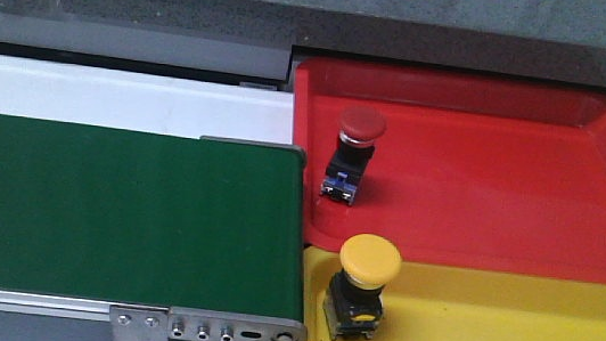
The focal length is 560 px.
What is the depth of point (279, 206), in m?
0.379
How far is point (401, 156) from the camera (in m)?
0.529
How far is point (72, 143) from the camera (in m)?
0.395
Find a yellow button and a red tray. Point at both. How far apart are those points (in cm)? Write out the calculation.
Yellow button: at (368, 257), depth ≈ 34.5 cm
Red tray: at (488, 177), depth ≈ 51.9 cm
Gap in the image plane ≈ 16.5 cm
Depth gap = 51.9 - 34.5 = 17.4 cm
Total distance = sqrt(gap in the image plane^2 + depth gap^2) = sqrt(16.5^2 + 17.4^2) = 24.0 cm
